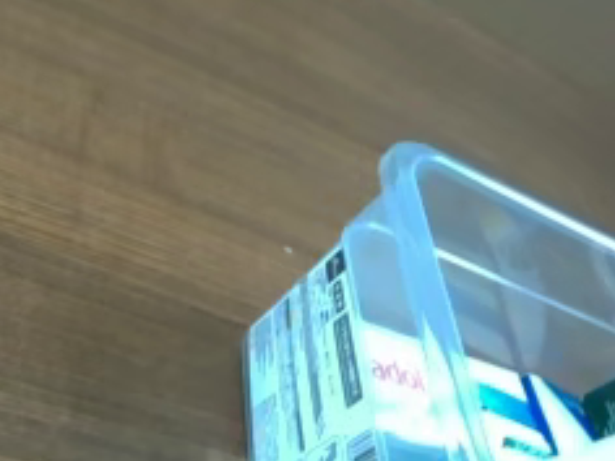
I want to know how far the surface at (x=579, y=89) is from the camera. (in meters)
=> 0.783 meters.
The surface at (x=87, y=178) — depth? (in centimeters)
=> 32.5 centimeters.
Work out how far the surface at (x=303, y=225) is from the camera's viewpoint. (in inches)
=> 15.8 inches.
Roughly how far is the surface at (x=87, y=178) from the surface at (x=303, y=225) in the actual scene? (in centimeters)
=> 11.4 centimeters.
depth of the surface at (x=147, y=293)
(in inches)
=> 12.1 inches.
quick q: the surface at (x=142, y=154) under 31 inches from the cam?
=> Yep.
